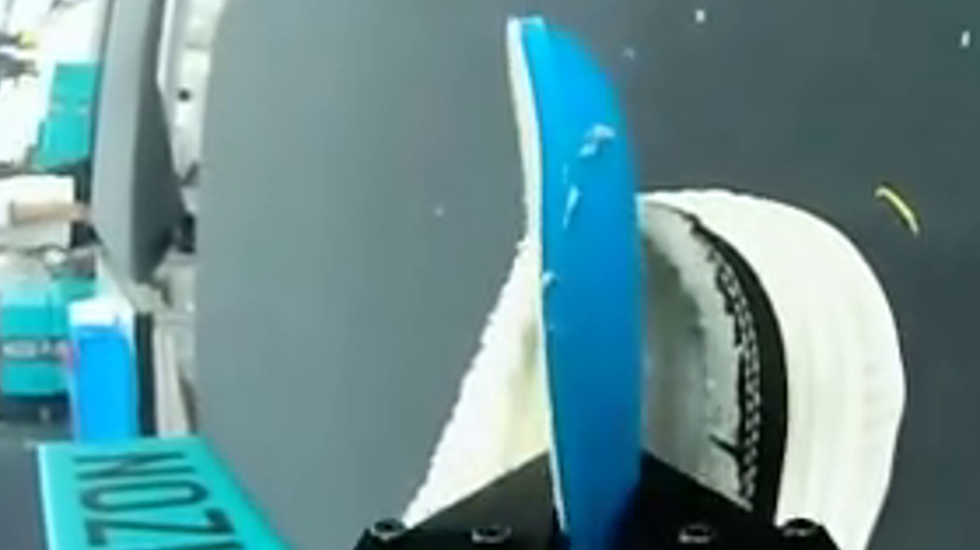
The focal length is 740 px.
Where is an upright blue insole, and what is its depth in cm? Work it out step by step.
Location: (575, 285)
Opposite edges: (546, 366), (644, 357)
Size in the image = sqrt((644 - 546)**2 + (366 - 357)**2) = 98 px
Actual size ~ 1.3 cm
Distance = focal length * actual size / size in the image = 740 * 1.3 / 98 = 9.8 cm
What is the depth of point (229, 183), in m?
0.513
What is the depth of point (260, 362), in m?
0.434
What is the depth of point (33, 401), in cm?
141.5
